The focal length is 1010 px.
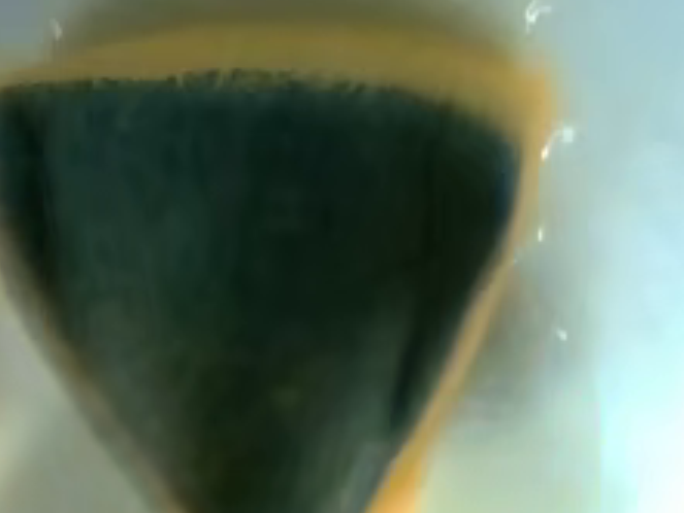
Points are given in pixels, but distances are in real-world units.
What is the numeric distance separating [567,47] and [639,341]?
0.116 feet

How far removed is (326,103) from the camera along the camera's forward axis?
84mm

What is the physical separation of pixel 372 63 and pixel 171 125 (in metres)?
0.032

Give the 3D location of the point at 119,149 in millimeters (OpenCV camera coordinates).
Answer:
(-18, -9, 85)

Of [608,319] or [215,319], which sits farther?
[608,319]

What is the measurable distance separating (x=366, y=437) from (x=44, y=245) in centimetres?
3.2

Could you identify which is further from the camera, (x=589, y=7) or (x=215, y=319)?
(x=589, y=7)

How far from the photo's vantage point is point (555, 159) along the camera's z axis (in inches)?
4.39

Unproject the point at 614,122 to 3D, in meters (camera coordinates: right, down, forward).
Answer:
(0.030, -0.015, 0.110)

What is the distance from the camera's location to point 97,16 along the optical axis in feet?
0.362

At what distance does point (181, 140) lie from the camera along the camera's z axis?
8.5cm

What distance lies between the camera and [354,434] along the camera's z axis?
89mm

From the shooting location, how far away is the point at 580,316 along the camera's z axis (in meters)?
0.116

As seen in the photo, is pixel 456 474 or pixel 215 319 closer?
pixel 215 319

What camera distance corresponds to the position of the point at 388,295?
87 mm

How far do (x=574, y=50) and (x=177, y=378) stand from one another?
0.055 m

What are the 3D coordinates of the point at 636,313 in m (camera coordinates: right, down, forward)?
(0.035, 0.007, 0.116)

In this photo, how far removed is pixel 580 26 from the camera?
0.107 meters

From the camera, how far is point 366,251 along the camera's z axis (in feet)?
0.282
